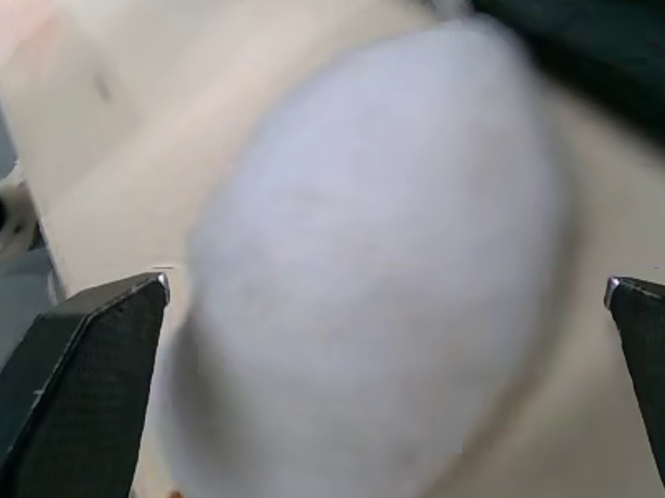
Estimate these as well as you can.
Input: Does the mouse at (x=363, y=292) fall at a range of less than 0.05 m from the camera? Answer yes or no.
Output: No.
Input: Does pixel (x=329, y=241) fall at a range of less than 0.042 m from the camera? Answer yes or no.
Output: No.
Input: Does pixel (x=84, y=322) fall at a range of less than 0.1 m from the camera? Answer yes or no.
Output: Yes.
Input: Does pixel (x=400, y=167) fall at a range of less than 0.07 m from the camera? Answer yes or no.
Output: No.
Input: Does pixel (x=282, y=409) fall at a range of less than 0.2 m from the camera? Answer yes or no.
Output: Yes.
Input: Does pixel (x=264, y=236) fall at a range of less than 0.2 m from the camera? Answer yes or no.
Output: Yes.
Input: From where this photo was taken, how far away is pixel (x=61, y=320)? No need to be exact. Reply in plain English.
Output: Around 0.08 m.
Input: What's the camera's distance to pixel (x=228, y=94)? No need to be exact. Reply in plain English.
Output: The depth is 0.17 m.
